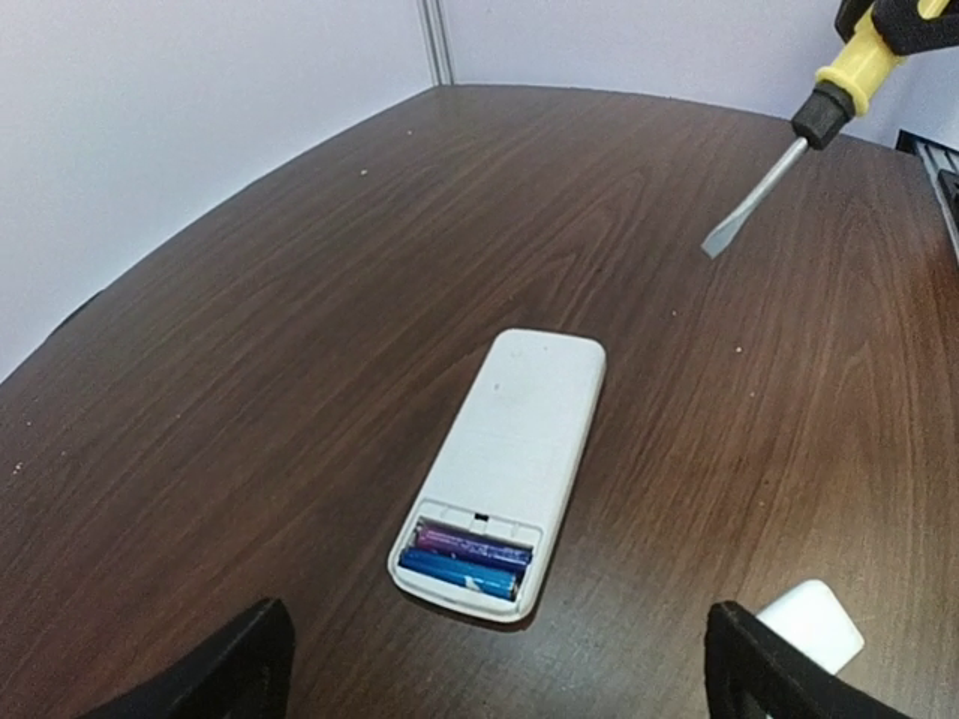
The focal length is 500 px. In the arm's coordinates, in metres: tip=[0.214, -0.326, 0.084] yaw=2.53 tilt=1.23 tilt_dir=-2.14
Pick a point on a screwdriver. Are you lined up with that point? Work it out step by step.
Screwdriver: at (844, 90)
Spot straight below the gripper: (528, 695)
Offset right in the image ≈ 0.111 m
Offset up in the image ≈ 0.102 m
Image right, in the arm's axes = (cos(yaw), sin(yaw)) = (cos(2.53), sin(2.53)) = (-0.819, 0.574)
Image up, in the arm's axes = (-sin(yaw), cos(yaw)) = (-0.574, -0.819)
Move = offset right × image right + offset up × image up = 0.111 × (-0.819, 0.574) + 0.102 × (-0.574, -0.819) = (-0.149, -0.020) m
New position = tip + move = (0.214, -0.326) + (-0.149, -0.020) = (0.065, -0.346) m
Distance to move = √((-0.149)² + (-0.020)²) = 0.150 m
Lined up (within 0.02 m)? 0.150 ≥ 0.02, so no
